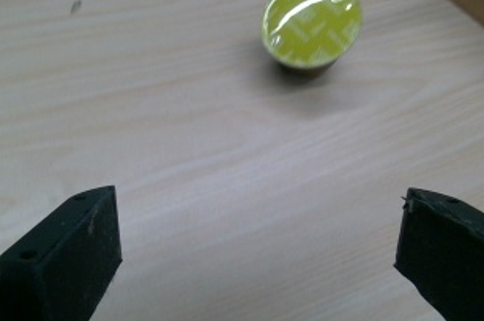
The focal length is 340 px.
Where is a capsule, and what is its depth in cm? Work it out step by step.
Pixel: (312, 30)
Edge pixels: (262, 37), (355, 37)
Apparent size = 355 − 262 = 93 px
True size ≈ 4.8 cm
Distance = focal length × true size ÷ apparent size = 340 × 4.8 ÷ 93 = 17.5 cm
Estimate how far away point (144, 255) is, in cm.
14.7
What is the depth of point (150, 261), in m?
0.15
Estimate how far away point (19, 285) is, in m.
0.06
